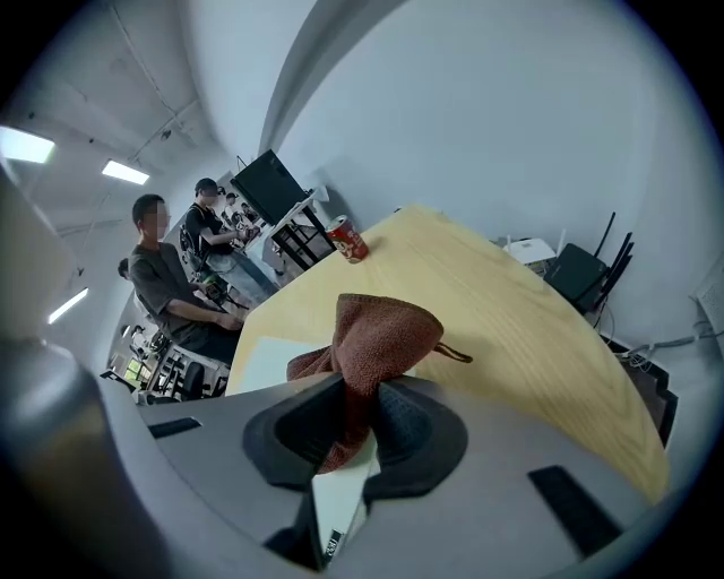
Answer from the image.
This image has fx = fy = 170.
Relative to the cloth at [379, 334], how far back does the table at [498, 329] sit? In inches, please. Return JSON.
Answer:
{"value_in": 1.7}
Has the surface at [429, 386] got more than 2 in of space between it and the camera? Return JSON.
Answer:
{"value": true}
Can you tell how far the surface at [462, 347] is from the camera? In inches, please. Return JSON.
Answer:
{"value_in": 6.0}
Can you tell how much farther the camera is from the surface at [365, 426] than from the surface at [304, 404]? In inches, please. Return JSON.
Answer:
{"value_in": 1.0}
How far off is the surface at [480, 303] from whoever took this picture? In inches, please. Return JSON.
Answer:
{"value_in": 6.7}
